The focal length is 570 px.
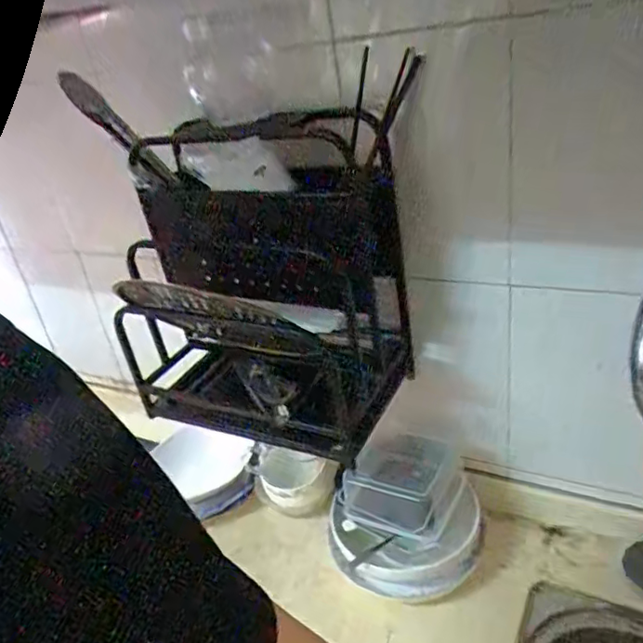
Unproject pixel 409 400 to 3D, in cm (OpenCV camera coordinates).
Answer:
(13.7, 12.3, 89.8)

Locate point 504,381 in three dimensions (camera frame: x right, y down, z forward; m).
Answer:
(0.259, 0.085, 0.813)

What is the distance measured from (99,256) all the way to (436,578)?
0.775 meters

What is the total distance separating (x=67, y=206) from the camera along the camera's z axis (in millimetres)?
1030

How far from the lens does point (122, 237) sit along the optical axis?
3.298 feet

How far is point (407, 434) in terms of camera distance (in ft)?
2.845

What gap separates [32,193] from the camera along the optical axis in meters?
1.043

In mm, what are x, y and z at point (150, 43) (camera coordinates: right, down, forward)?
(-201, -327, 673)

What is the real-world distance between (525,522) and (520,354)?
26.5 centimetres

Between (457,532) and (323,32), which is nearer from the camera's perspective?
(323,32)

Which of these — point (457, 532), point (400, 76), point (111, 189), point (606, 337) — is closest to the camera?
point (400, 76)

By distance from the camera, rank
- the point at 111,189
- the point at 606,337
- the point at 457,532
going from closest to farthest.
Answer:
the point at 606,337
the point at 457,532
the point at 111,189

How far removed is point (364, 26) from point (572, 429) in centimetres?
58.8

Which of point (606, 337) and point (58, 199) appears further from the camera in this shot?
point (58, 199)

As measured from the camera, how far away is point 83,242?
41.42 inches

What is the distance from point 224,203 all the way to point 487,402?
1.532ft

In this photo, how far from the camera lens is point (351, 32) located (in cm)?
62.1

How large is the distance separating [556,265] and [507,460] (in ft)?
1.111

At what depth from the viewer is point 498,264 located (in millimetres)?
691

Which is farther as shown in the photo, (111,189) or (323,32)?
(111,189)

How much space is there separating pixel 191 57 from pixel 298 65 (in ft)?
0.531

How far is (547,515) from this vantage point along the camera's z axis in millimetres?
843

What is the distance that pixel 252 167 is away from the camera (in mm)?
683
